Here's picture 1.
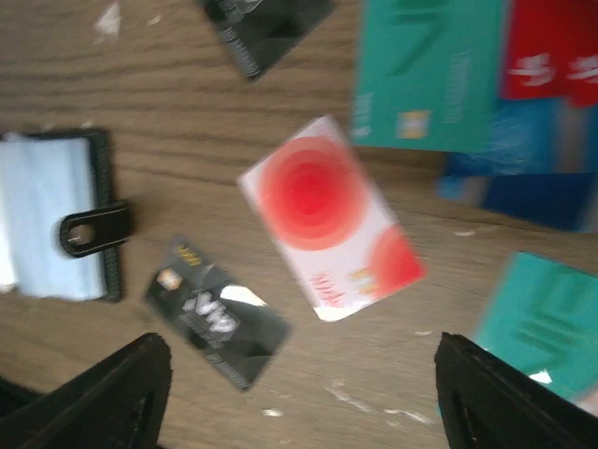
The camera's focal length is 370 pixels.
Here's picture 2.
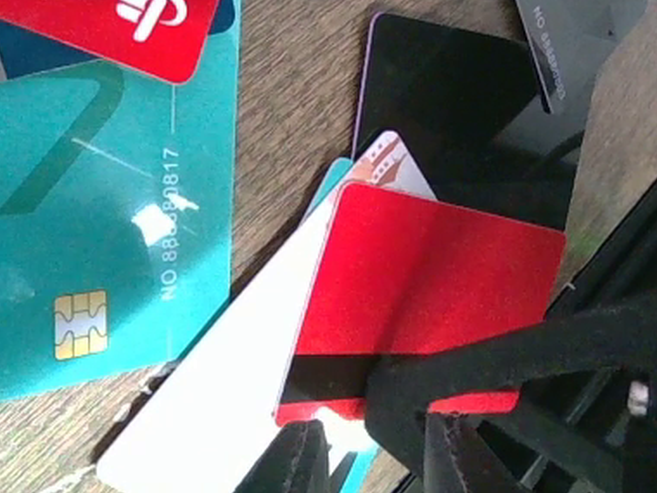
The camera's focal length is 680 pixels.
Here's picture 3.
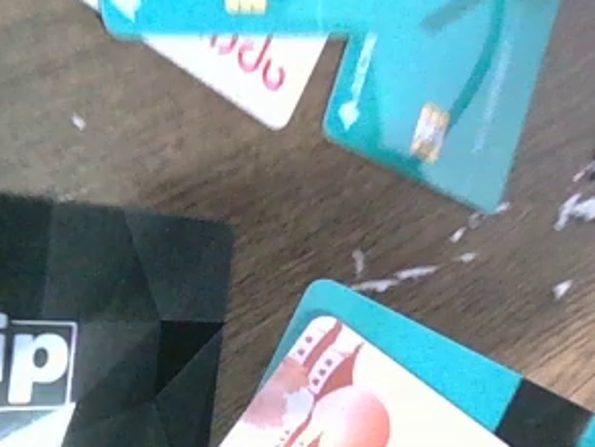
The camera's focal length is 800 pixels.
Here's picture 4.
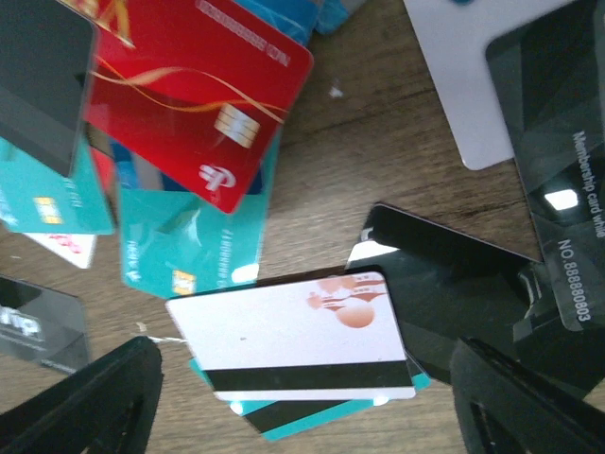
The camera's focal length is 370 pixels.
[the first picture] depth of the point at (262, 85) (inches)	6.8
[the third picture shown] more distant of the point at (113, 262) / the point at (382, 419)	point at (113, 262)
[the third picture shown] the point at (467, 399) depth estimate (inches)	4.5
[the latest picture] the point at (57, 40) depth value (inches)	4.3
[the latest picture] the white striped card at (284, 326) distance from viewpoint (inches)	5.3
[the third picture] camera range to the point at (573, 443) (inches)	4.5
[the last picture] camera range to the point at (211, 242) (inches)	5.0
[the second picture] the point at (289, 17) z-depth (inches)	4.8
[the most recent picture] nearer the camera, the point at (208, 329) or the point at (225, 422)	point at (208, 329)
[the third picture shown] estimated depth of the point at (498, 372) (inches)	4.5
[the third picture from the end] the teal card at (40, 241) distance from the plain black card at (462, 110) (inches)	3.7
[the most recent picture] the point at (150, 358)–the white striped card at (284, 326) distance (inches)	2.2
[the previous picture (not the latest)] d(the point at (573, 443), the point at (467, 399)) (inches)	0.7
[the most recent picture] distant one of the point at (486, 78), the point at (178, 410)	point at (178, 410)
